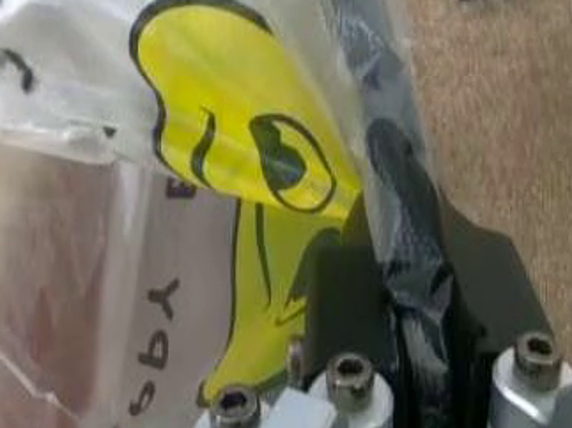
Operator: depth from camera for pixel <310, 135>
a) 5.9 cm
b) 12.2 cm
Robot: b
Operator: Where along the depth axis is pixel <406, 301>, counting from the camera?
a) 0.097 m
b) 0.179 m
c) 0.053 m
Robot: a
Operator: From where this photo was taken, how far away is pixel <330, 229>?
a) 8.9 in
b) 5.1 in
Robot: b
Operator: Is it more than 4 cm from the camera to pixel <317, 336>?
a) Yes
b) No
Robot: a
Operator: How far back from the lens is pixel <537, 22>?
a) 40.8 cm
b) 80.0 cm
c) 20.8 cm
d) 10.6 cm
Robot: a
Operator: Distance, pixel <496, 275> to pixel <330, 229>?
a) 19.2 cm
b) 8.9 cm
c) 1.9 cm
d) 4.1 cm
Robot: d
